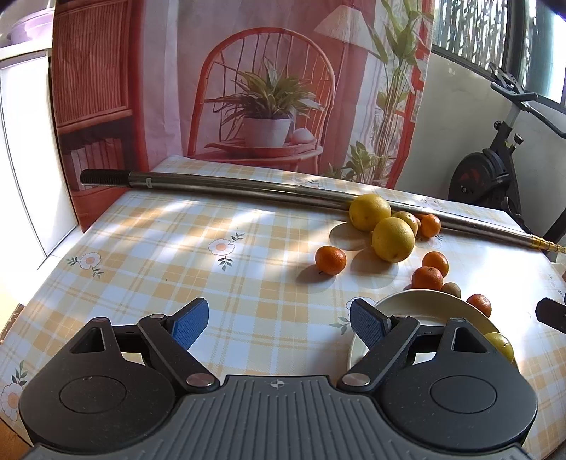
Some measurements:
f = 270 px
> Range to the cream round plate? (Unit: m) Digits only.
0.234
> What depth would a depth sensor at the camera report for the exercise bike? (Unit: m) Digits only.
0.979
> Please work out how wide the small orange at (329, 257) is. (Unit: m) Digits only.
0.034
